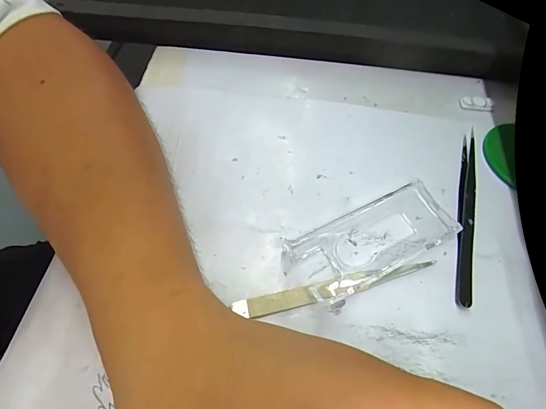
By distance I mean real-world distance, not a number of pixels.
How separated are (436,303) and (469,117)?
16.7 cm

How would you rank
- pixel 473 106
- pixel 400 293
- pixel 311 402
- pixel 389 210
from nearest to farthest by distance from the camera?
pixel 311 402 < pixel 400 293 < pixel 389 210 < pixel 473 106

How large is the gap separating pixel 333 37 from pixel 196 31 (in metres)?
0.112

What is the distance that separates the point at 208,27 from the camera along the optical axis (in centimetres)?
27.3

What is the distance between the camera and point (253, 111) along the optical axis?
262mm

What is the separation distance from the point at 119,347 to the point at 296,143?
0.599 ft

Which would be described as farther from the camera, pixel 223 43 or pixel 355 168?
pixel 223 43

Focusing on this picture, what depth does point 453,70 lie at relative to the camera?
0.307 metres

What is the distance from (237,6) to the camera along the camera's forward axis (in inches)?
10.49

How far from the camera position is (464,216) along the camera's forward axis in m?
0.226

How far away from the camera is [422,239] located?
220mm

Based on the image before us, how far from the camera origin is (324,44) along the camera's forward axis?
0.291m

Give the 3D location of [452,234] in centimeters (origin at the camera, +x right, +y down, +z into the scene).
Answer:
(11.4, 1.9, 21.9)

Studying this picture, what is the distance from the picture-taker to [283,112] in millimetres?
264

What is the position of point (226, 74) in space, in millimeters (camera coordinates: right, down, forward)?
(-38, -109, 288)

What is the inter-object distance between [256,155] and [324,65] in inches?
4.65

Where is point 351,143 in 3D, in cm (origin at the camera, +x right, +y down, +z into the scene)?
(5.8, -4.5, 25.5)

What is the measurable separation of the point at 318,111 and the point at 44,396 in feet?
0.791

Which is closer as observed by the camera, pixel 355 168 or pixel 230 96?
pixel 355 168

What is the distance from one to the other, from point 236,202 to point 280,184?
0.108ft

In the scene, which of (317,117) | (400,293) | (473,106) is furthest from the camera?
(473,106)

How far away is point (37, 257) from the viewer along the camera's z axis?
394 millimetres

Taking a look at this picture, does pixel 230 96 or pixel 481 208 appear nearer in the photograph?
pixel 481 208
